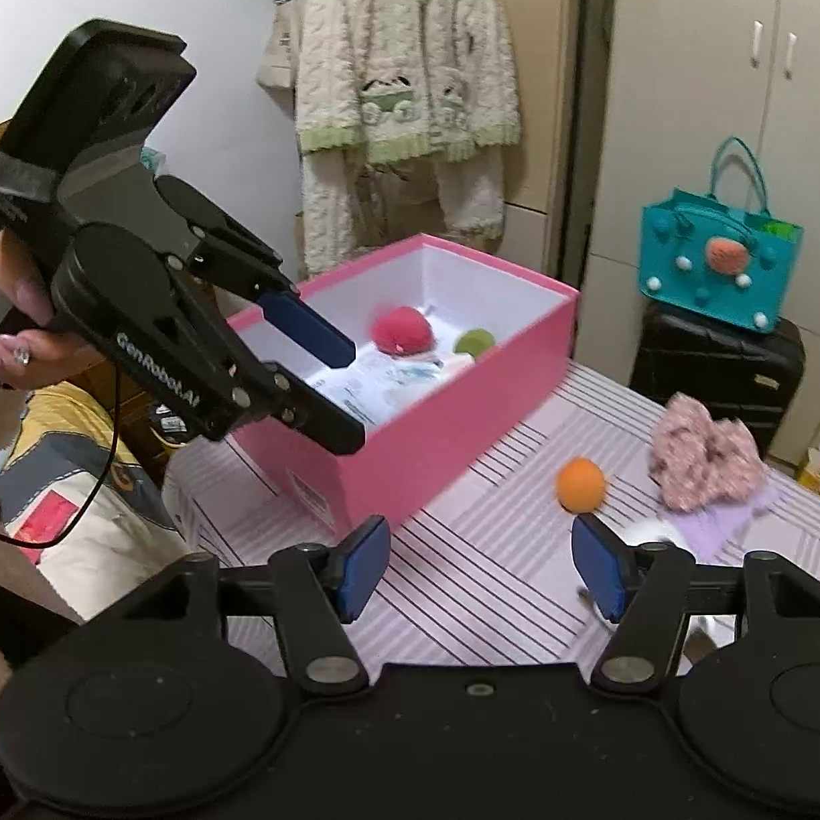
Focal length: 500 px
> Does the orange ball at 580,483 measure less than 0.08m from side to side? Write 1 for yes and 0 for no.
1
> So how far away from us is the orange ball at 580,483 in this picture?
Its depth is about 0.376m.
